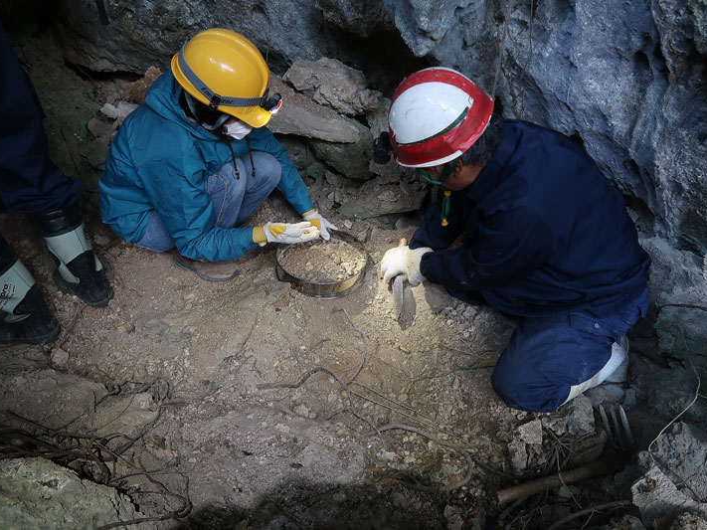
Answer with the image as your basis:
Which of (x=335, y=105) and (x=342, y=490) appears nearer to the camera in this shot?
(x=342, y=490)

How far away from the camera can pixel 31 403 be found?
8.42 feet

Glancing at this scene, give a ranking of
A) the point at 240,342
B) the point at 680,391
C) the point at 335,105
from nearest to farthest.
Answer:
the point at 680,391 < the point at 240,342 < the point at 335,105

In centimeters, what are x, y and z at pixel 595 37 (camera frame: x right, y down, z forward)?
(122, -115, 257)

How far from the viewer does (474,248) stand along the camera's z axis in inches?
97.0

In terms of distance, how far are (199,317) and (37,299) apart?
88cm

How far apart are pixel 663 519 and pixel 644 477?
160mm

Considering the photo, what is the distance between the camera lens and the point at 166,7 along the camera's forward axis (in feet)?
11.8

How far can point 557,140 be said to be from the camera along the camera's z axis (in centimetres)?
232

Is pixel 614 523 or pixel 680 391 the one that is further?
pixel 680 391

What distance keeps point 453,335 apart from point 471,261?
697 millimetres

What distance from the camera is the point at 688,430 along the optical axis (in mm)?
2186

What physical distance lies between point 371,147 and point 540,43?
1.28 m

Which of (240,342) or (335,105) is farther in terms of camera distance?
(335,105)

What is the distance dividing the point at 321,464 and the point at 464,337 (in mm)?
1151

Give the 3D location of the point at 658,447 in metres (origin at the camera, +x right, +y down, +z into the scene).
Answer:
(1.34, 0.80, 2.22)

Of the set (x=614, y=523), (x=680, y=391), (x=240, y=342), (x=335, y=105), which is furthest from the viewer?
(x=335, y=105)

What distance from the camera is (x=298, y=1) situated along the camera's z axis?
11.4 feet

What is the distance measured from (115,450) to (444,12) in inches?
111

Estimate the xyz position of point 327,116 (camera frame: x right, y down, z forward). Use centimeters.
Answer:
(-18, -102, 356)

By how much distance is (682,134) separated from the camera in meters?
2.42

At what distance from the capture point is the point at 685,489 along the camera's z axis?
6.68 ft

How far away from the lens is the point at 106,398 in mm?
2697
